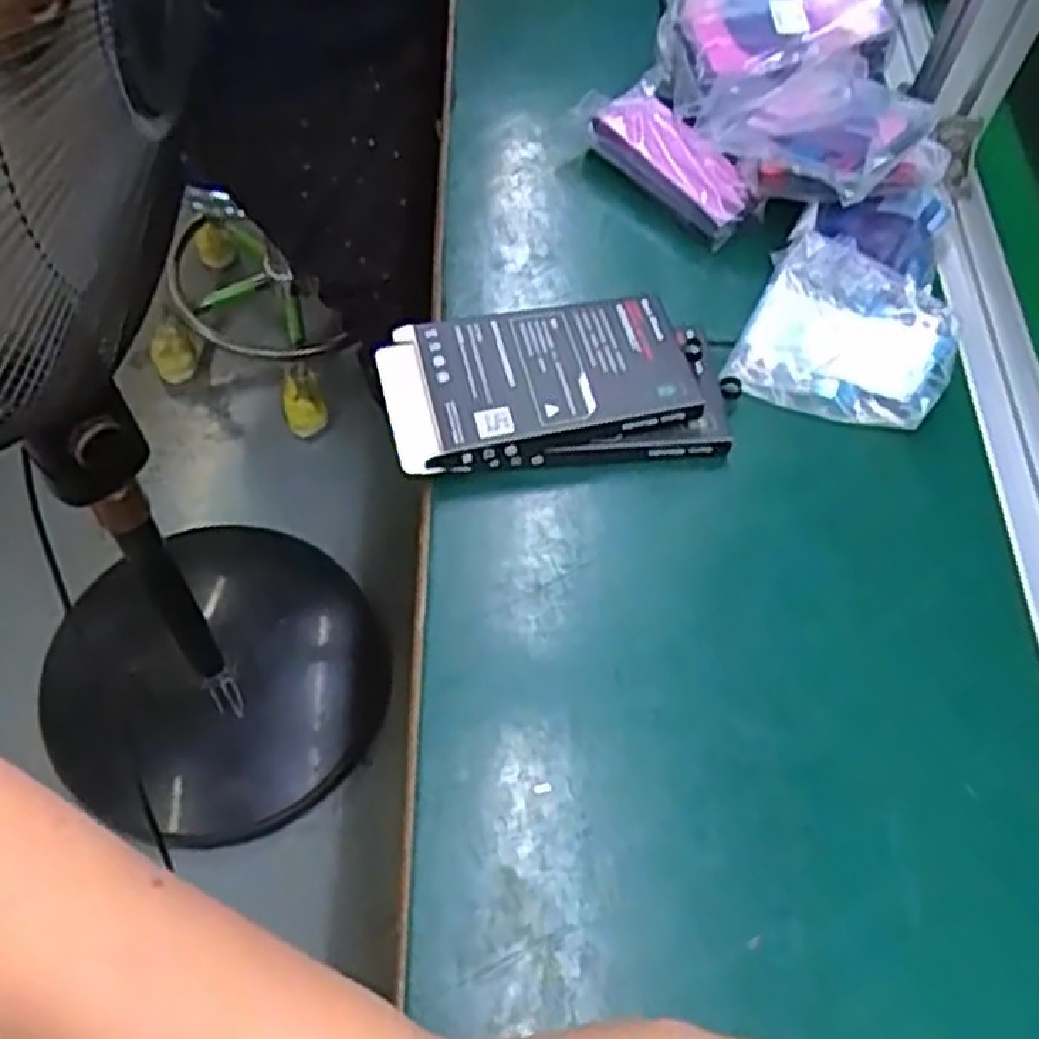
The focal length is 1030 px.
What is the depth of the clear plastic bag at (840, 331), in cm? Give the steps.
Edges: (761, 293), (946, 390)
Physical size ≈ 11.2 cm
Size in pixels = √((946 - 761)² + (390 - 293)²) = 209 px
Depth = focal length · physical size / size in pixels = 1030 · 11.2 / 209 = 55.2 cm
